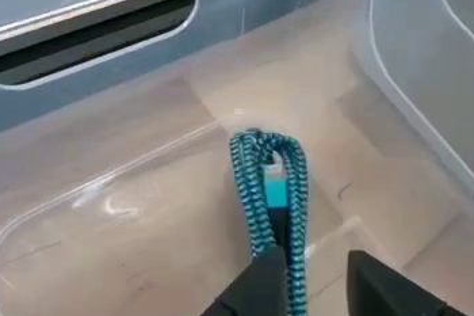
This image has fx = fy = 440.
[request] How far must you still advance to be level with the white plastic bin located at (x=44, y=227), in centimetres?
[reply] 1.9cm
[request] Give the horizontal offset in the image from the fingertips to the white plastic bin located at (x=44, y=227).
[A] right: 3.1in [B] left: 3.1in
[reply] [B] left: 3.1in
